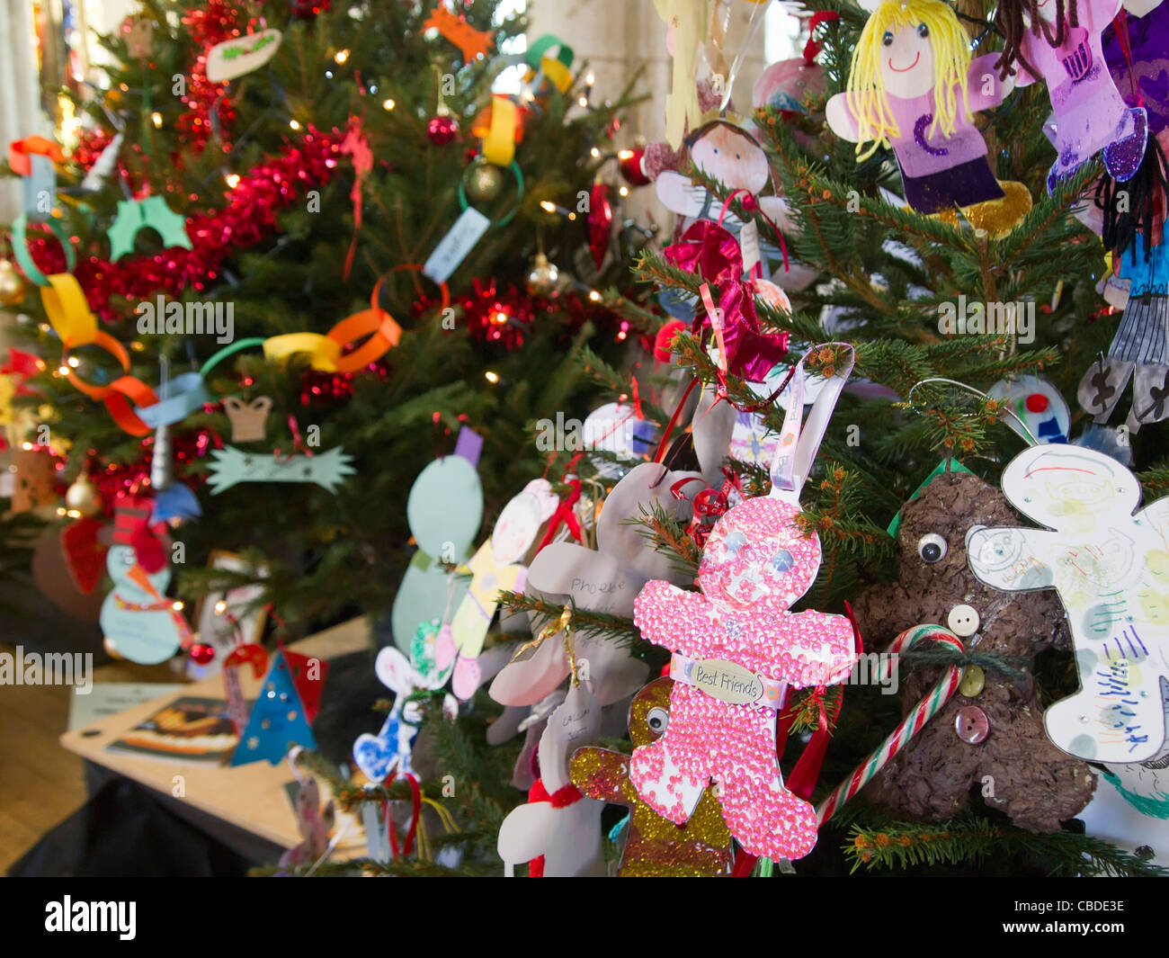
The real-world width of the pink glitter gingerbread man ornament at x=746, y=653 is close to 94mm.
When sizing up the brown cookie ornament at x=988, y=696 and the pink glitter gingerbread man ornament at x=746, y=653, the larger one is the pink glitter gingerbread man ornament.
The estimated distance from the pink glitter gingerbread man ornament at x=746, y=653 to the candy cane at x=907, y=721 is 87mm.
